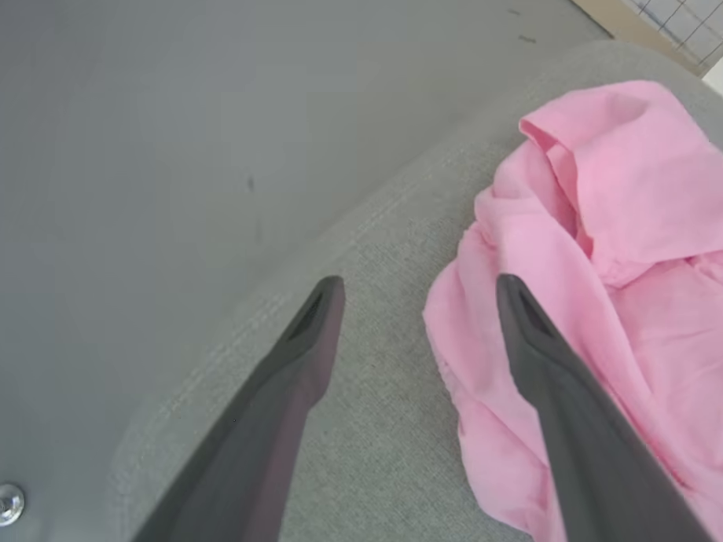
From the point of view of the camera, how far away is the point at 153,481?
0.684 ft

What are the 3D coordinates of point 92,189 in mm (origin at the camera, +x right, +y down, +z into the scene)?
(-341, -104, 514)

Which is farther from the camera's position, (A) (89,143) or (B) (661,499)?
(A) (89,143)

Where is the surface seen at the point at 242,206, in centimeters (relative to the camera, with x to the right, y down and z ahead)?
(-14.9, -8.3, 50.0)

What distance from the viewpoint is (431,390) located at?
0.637 ft

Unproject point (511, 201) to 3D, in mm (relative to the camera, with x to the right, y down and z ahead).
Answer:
(64, -30, 156)

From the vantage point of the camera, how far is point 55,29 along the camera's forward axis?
0.61 metres

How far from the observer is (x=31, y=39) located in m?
0.60

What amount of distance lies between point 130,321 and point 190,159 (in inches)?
8.54

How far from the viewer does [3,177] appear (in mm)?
527

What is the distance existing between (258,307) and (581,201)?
175 mm

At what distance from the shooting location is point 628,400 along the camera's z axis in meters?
0.14

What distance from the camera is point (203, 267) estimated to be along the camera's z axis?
482 millimetres

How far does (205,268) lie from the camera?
1.579ft

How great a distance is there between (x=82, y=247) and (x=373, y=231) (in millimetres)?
430

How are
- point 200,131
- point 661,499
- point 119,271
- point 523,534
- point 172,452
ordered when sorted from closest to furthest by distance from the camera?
point 661,499 → point 523,534 → point 172,452 → point 119,271 → point 200,131

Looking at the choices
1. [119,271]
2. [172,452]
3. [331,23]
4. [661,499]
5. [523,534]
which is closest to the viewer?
[661,499]

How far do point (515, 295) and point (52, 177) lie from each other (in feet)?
2.05

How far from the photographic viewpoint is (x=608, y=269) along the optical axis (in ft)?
0.52

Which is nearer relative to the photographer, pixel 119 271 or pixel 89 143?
pixel 119 271

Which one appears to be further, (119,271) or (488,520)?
(119,271)

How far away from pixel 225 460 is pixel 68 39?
79.1cm

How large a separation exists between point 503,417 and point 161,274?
1.460 feet
